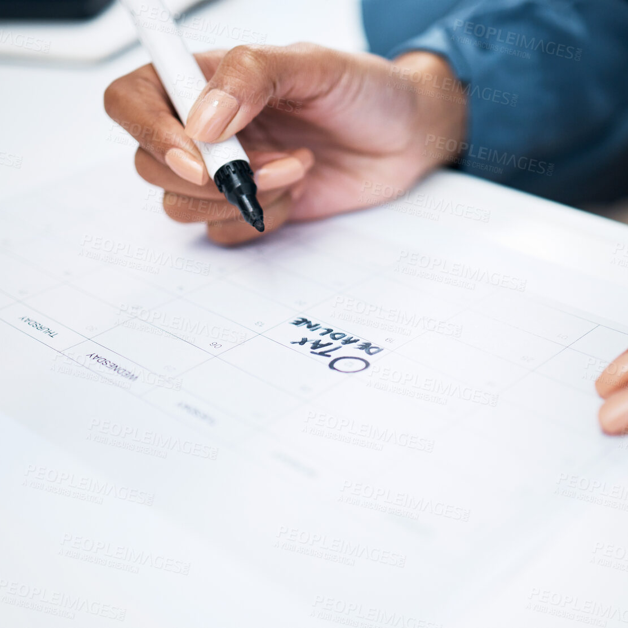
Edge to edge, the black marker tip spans 0.9 centimetres.
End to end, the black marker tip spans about 2.3 centimetres.
